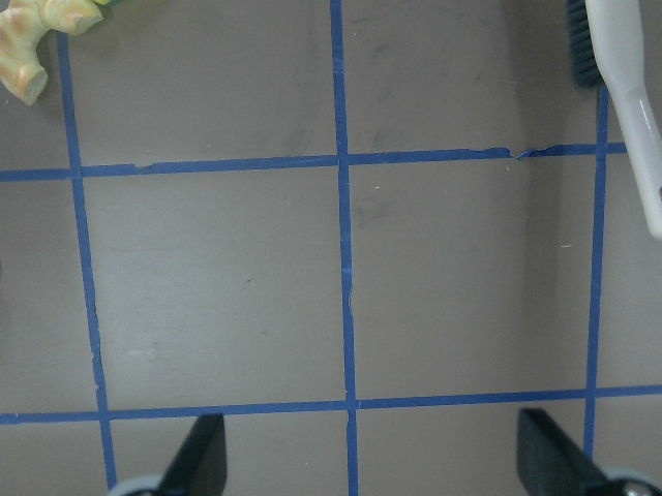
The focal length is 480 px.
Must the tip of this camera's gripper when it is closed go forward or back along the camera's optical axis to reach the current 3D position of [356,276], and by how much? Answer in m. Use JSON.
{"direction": "forward", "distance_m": 0.297}

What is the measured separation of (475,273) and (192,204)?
0.900 feet

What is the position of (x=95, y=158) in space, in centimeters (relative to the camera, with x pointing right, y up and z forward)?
(-22.1, 7.9, 43.7)

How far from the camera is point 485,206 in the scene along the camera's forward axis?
1.467ft

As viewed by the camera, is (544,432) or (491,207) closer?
(544,432)

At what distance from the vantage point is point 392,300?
0.460 meters

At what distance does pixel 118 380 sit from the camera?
0.471 metres

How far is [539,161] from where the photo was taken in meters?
0.441

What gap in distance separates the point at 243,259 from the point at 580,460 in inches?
14.64

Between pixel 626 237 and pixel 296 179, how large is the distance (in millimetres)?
317

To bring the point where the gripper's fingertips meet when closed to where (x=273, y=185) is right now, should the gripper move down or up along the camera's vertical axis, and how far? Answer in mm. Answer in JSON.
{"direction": "up", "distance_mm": 115}

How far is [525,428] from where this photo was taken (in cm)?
13.9

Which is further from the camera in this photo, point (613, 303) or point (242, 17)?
point (613, 303)

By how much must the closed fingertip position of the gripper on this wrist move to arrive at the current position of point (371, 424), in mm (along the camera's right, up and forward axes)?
(24, -120, 320)

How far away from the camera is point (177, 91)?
42.9cm

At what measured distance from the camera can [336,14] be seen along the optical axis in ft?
1.379

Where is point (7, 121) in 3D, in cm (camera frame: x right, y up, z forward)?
(-30.0, 11.3, 43.2)

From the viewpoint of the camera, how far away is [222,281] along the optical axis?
456 mm

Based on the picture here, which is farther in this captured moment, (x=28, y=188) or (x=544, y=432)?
(x=28, y=188)

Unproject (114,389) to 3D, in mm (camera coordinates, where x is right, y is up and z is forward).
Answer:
(-220, -143, 472)

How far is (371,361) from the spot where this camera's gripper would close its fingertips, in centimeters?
31.6

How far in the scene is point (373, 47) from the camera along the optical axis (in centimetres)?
42.5

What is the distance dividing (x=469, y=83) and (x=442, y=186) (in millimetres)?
95

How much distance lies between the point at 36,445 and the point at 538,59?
61.2cm

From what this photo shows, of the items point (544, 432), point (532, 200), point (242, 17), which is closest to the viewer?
point (544, 432)

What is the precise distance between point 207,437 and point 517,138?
398mm

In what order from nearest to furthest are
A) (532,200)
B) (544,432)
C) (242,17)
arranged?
(544,432), (242,17), (532,200)
